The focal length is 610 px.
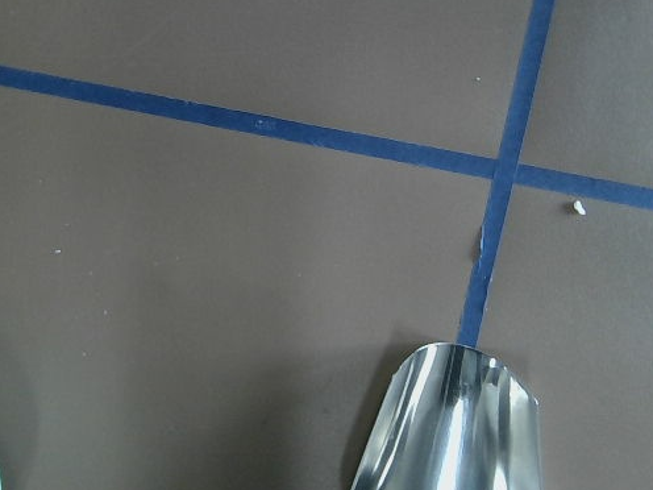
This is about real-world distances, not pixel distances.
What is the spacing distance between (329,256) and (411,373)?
7.0cm

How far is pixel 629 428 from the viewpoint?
1.021 ft

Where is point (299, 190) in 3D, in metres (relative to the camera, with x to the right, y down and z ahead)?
(-0.014, -0.027, 0.304)

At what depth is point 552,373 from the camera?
310 mm

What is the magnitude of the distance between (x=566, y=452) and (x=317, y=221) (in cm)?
17.2

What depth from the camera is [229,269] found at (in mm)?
311

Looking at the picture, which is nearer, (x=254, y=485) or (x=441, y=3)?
(x=441, y=3)

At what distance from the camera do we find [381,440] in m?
0.30

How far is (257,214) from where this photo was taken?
306 mm

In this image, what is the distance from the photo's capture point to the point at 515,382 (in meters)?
0.30

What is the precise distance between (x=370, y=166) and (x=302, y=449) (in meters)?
0.15

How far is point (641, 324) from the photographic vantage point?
0.999 ft

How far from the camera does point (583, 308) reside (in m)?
0.30

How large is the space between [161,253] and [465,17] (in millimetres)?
191

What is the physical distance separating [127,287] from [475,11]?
222 millimetres

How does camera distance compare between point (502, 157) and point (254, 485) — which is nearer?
point (502, 157)

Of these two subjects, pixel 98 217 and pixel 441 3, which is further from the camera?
pixel 98 217

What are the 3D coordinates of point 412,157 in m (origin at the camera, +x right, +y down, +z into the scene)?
(0.042, -0.043, 0.299)

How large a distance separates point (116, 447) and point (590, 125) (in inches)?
11.48

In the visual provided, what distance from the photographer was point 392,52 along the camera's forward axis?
29.3cm

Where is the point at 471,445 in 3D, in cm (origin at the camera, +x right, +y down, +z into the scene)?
(6.9, 9.5, 29.2)
